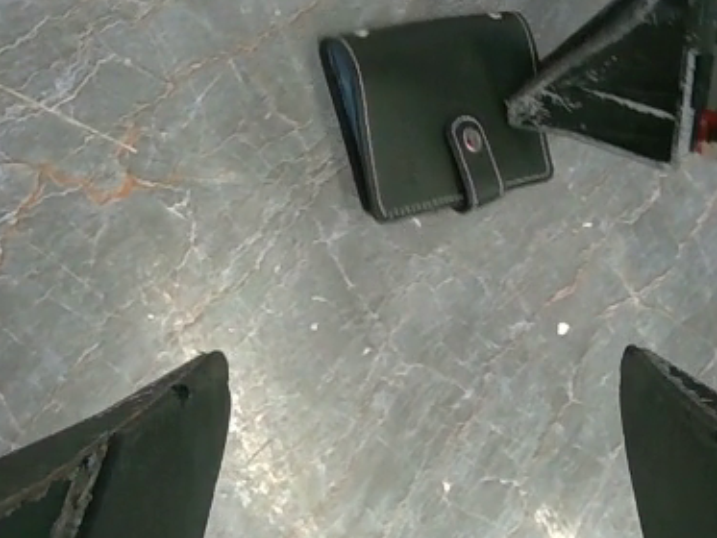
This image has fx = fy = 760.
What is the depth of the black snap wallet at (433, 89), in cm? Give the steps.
True span ≈ 7.9 cm
Edges: (423, 21), (450, 206)
Span in the image = √((450 - 423)² + (206 - 21)²) = 187 px
Depth = focal length × true span / span in the image = 760 × 7.9 / 187 = 32.1 cm
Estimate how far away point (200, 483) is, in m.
0.13
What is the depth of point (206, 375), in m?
0.13
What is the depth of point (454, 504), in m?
0.34
